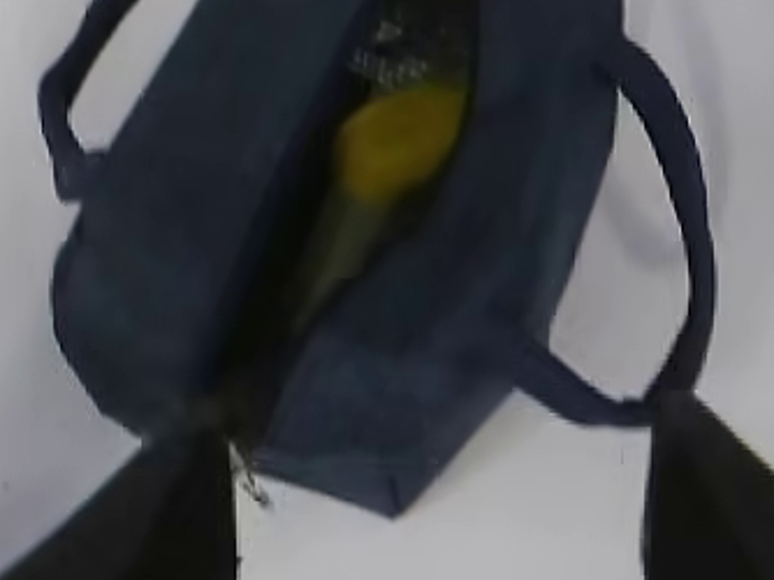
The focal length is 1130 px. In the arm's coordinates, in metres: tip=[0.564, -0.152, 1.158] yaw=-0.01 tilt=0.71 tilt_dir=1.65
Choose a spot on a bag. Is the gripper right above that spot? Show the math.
Bag: at (218, 219)
Going straight down, the gripper lands at: (484, 540)
Error right in the picture ≈ -0.078 m
Error up in the picture ≈ 0.094 m
Picture right, in the arm's axes = (cos(yaw), sin(yaw)) = (cos(-0.01), sin(-0.01)) = (1.000, -0.010)
Picture up, in the arm's axes = (-sin(yaw), cos(yaw)) = (0.010, 1.000)
Move = error right × picture right + error up × picture up = -0.078 × (1.000, -0.010) + 0.094 × (0.010, 1.000) = (-0.077, 0.095) m
Goal = tip + move = (0.564, -0.152) + (-0.077, 0.095) = (0.487, -0.057) m
Distance to move = √((-0.077)² + 0.095²) = 0.122 m
Lined up (within 0.02 m)? 0.122 ≥ 0.02, so no
